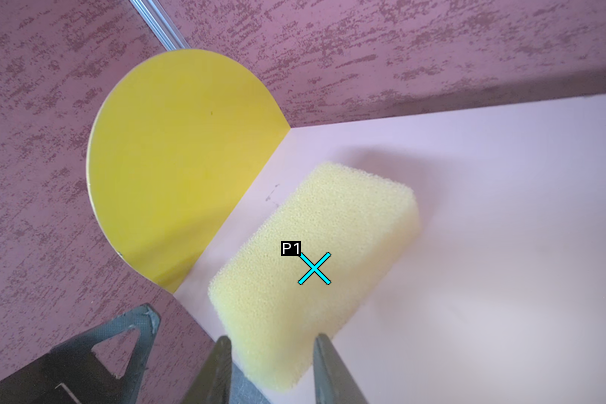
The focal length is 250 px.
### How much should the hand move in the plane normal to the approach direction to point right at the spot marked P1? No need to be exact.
1 inch to the right, 0 inches up

